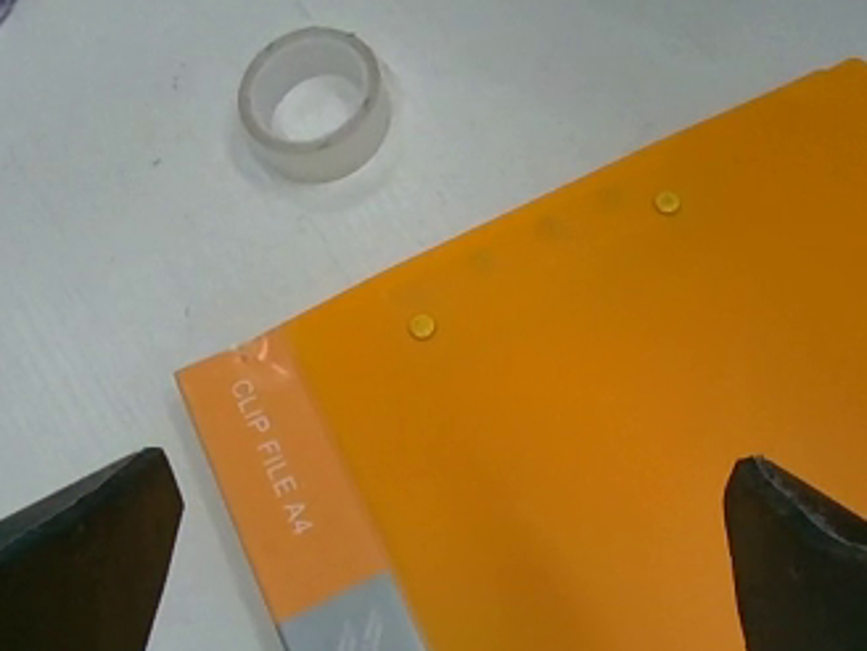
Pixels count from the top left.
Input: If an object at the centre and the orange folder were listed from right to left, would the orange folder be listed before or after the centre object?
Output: before
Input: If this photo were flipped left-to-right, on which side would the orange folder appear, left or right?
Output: left
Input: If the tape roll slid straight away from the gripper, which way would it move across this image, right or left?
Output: left
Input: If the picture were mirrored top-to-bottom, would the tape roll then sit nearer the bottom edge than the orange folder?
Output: yes
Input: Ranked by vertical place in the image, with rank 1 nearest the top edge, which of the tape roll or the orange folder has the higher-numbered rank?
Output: the orange folder
